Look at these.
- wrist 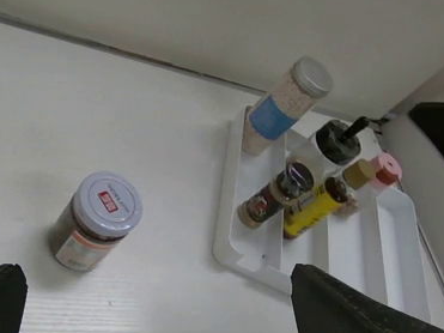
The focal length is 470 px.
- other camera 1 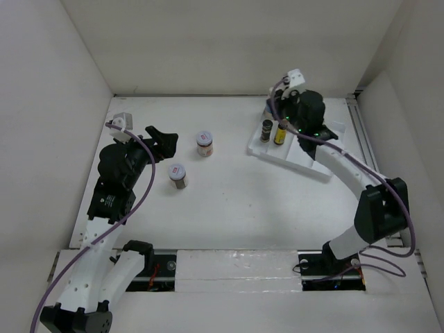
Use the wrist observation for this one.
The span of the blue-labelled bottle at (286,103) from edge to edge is 5 cm.
